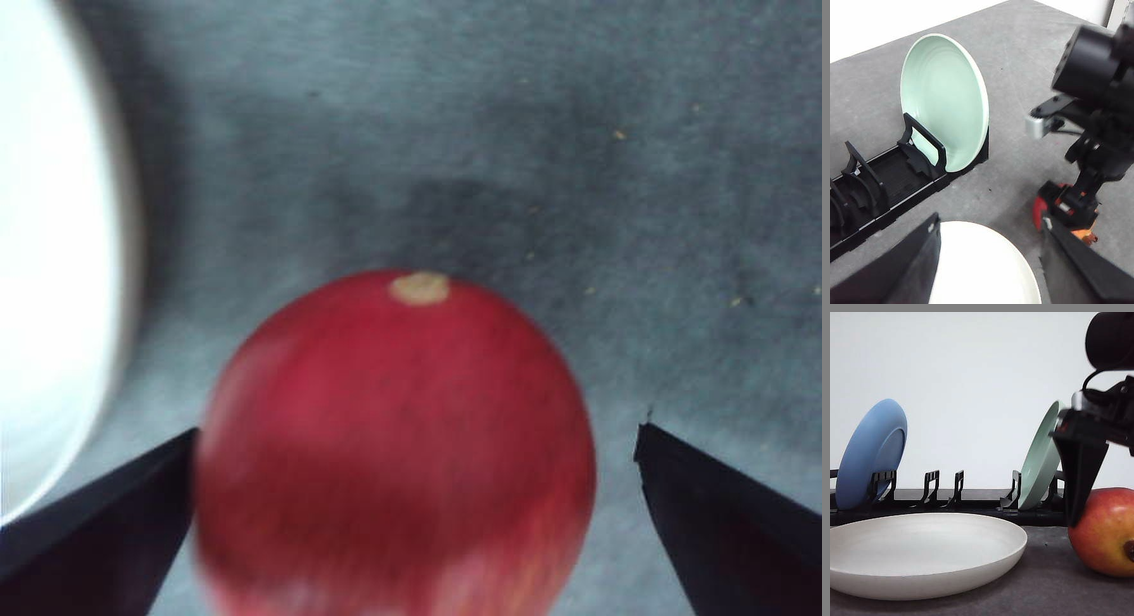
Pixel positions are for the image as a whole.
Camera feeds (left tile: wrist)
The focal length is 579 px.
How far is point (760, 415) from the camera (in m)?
0.135
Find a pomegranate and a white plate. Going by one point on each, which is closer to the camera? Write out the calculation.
Pomegranate: pixel (392, 449), depth ≈ 8.5 cm
White plate: pixel (51, 284), depth ≈ 17.7 cm
Depths: 8.5 < 17.7
Closer: pomegranate
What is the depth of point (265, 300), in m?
0.162
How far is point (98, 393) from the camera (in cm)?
15.6
